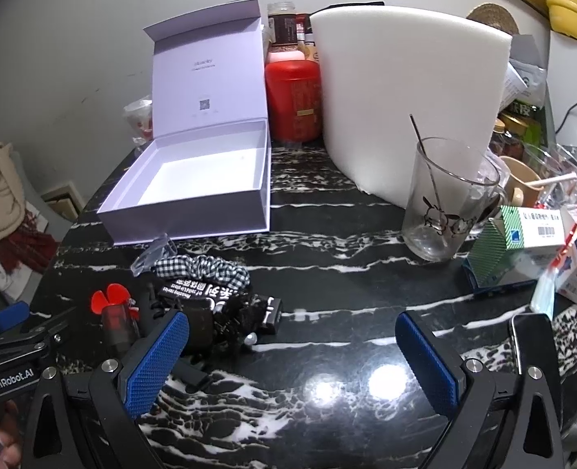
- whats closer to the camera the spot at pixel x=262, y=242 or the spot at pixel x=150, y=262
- the spot at pixel x=150, y=262
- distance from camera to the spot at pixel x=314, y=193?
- 339 millimetres
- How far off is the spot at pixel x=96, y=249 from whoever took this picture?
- 295 millimetres
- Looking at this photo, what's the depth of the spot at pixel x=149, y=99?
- 394 millimetres
